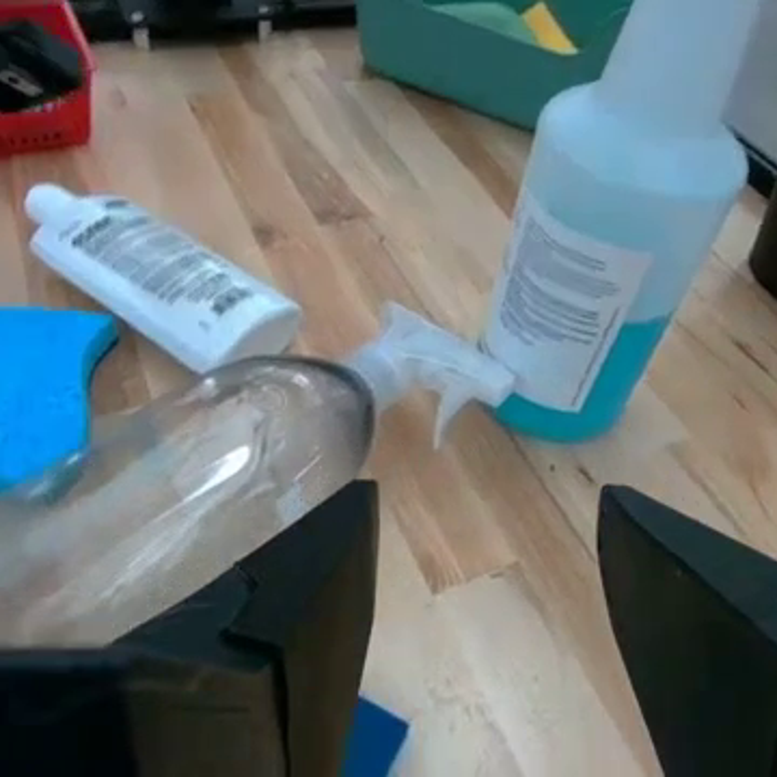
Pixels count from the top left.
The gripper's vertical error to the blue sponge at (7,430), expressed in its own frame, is 7.0 centimeters down.
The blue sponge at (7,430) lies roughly 28.2 centimeters from the fingertips.
